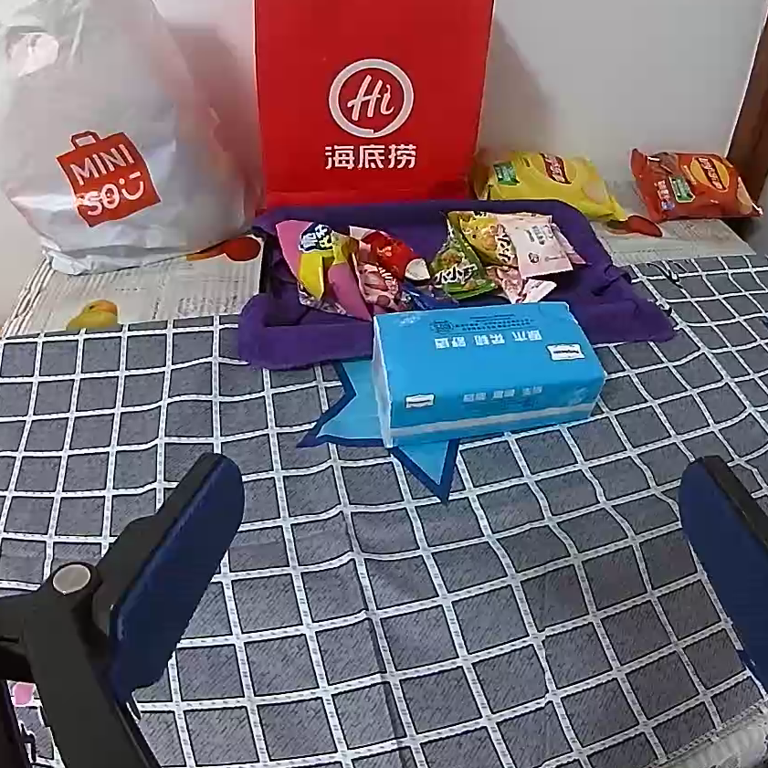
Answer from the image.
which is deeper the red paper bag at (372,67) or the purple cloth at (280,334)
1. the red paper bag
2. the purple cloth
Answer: 1
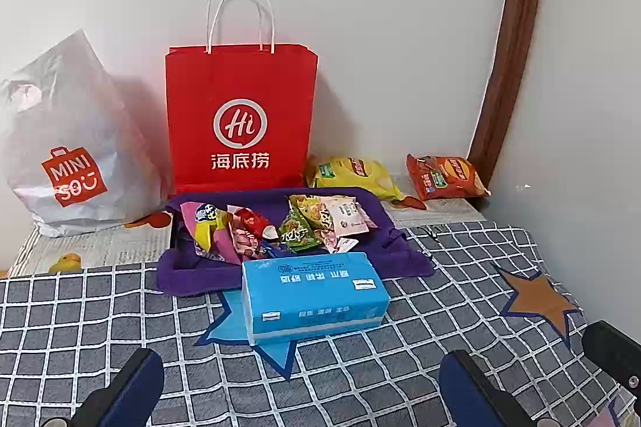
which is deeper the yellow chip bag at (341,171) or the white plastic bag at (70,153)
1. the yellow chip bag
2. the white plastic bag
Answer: 1
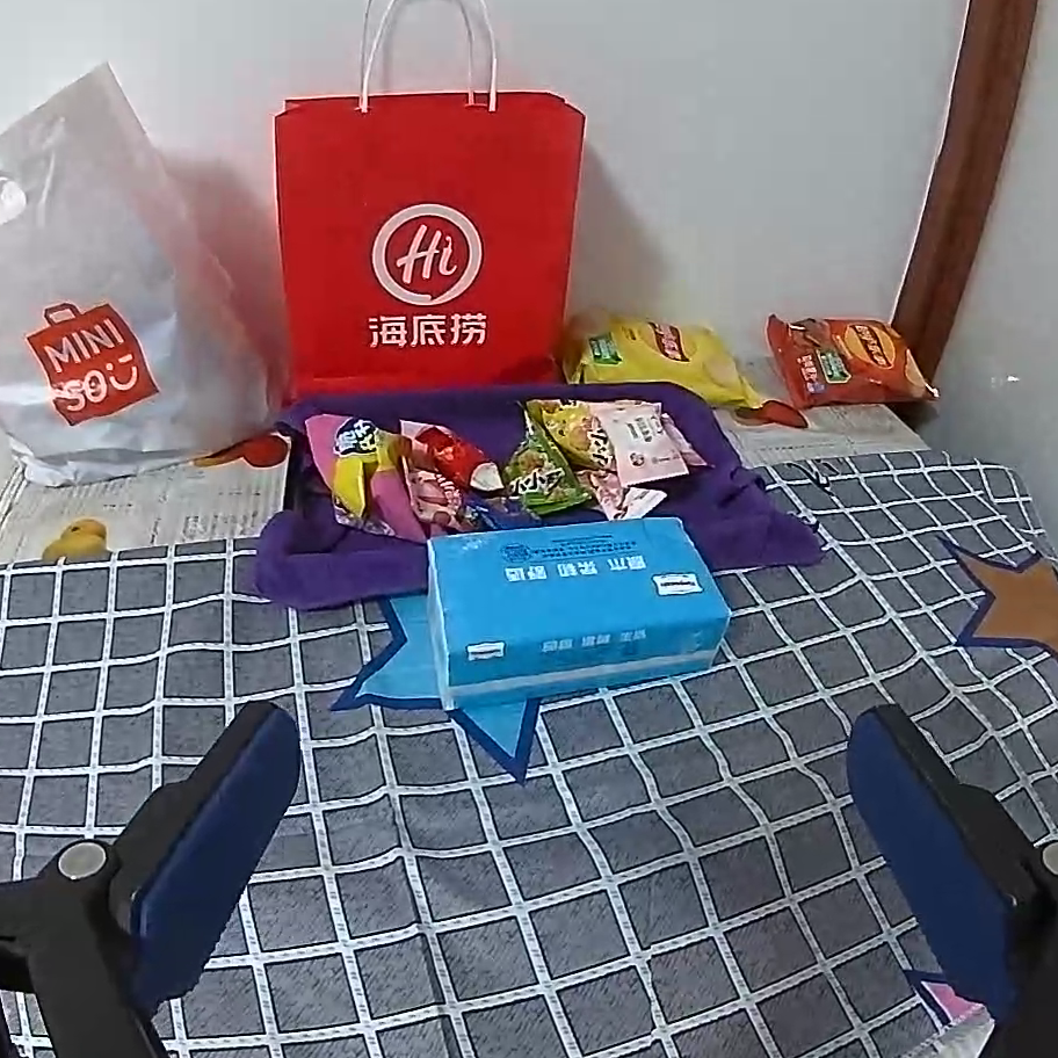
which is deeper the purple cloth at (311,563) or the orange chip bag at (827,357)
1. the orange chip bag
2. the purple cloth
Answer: 1
